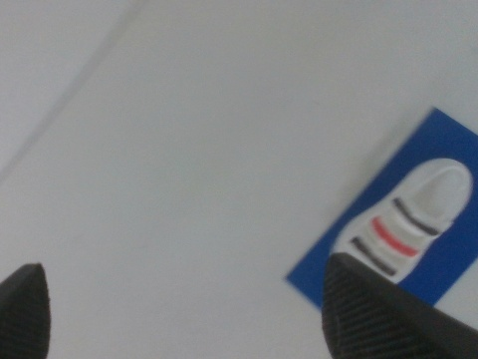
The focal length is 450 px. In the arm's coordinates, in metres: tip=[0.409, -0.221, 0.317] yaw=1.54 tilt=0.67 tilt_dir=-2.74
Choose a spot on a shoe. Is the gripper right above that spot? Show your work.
Shoe: pixel (399, 224)
Going straight down, the gripper lands at: (294, 280)
Offset right in the image ≈ 0.087 m
Offset up in the image ≈ 0.041 m
Image right, in the arm's axes = (cos(yaw), sin(yaw)) = (cos(1.54), sin(1.54)) = (0.031, 1.000)
Image up, in the arm's axes = (-sin(yaw), cos(yaw)) = (-1.000, 0.031)
Move = offset right · image right + offset up · image up = 0.087 · (0.031, 1.000) + 0.041 · (-1.000, 0.031) = (-0.038, 0.088) m
Target = tip + move = (0.409, -0.221) + (-0.038, 0.088) = (0.371, -0.133) m
Distance to move = √((-0.038)² + 0.088²) = 0.096 m
Lined up (within 0.02 m)? 0.096 ≥ 0.02, so no
